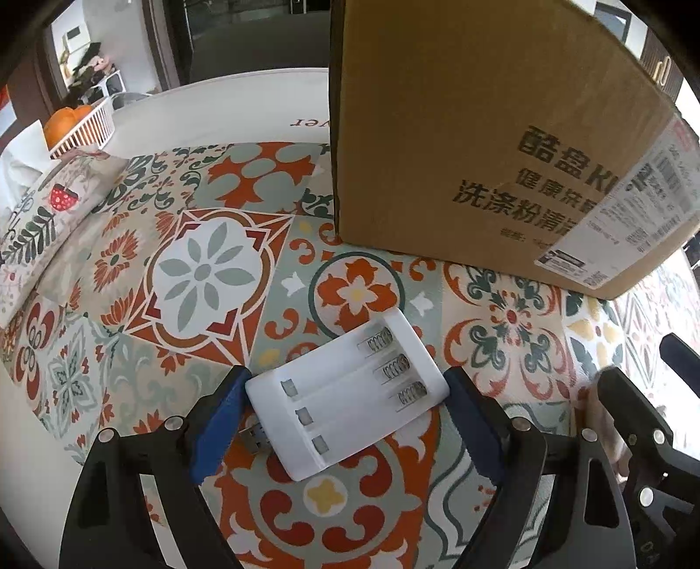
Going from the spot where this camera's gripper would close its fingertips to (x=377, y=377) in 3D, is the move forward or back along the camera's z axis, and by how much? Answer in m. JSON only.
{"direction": "back", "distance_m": 0.021}

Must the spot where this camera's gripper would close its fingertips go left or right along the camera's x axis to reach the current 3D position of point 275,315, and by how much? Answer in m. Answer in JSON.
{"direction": "left", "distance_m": 0.036}

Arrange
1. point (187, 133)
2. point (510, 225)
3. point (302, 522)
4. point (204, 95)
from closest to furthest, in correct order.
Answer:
point (302, 522) → point (510, 225) → point (187, 133) → point (204, 95)

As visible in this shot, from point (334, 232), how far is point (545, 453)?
151 mm

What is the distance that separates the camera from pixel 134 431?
9.9 centimetres

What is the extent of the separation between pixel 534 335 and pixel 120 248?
29.9cm

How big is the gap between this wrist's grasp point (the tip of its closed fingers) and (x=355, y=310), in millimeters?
30

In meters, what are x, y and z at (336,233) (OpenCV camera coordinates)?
(-0.006, -0.038, 0.159)

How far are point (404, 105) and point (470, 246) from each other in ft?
0.283

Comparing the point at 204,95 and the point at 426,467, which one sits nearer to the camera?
the point at 426,467

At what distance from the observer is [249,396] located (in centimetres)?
10.1

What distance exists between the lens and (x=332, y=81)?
0.072 m

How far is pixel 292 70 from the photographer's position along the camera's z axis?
34.1 cm

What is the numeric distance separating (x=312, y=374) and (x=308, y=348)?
1.9 cm

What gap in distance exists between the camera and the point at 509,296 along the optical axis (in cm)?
14.4

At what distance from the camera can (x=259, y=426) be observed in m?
0.106

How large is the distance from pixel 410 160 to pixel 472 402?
0.310ft

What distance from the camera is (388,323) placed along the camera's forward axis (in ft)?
0.372

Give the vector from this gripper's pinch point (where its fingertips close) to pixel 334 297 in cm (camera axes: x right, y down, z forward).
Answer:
(-0.7, -3.5, 0.9)

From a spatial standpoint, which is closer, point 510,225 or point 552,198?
point 552,198

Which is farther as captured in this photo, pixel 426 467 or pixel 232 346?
pixel 232 346

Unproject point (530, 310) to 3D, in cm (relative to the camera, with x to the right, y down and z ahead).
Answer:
(11.4, 0.8, 14.0)

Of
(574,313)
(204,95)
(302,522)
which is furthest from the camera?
(204,95)

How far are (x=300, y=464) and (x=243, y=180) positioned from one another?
192mm

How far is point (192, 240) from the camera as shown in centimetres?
15.5

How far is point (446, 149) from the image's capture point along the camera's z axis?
3.40 inches

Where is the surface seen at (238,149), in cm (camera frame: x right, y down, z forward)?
(-10.0, -13.5, 20.5)
